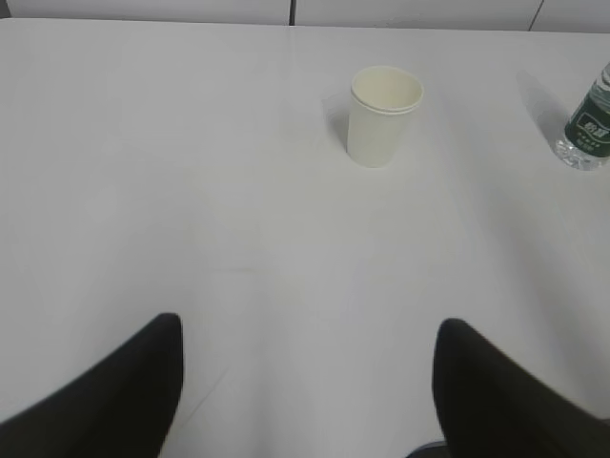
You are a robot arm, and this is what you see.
The depth at the surface at (x=281, y=109) is 56.2 cm.
Weighing the surface at (x=561, y=98) against the surface at (x=86, y=405) for camera distance, the nearer is the surface at (x=86, y=405).
Going straight from the surface at (x=95, y=160) to the surface at (x=357, y=231) covers 27.4 cm.
The camera sees the surface at (x=412, y=327) at a depth of 39.4 cm.
As the crow flies, the surface at (x=281, y=109) to the surface at (x=114, y=313) is 30.2 cm.
